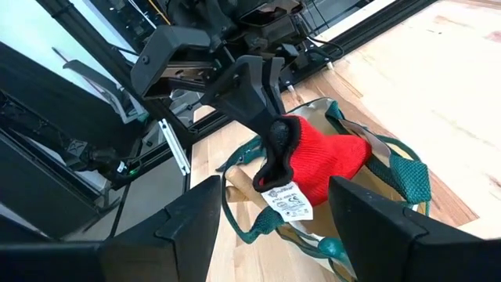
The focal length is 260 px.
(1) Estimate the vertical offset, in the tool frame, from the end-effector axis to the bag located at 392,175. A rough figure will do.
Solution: Down by 32 mm
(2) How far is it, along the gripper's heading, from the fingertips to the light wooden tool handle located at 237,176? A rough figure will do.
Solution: 117 mm
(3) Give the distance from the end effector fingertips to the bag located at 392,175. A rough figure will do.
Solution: 116 mm
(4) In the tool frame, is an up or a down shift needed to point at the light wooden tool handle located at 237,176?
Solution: Down
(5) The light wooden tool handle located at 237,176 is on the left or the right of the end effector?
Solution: Left
